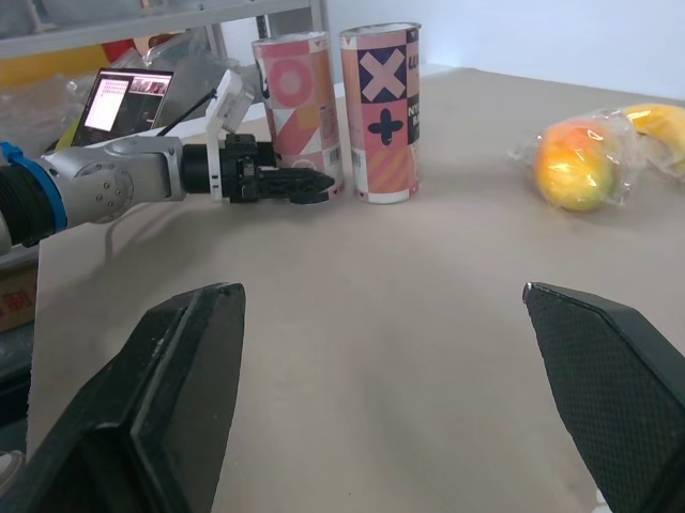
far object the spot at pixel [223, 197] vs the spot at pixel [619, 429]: spot at pixel [223, 197]
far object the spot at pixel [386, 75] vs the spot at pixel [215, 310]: spot at pixel [386, 75]
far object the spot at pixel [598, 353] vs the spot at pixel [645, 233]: spot at pixel [645, 233]
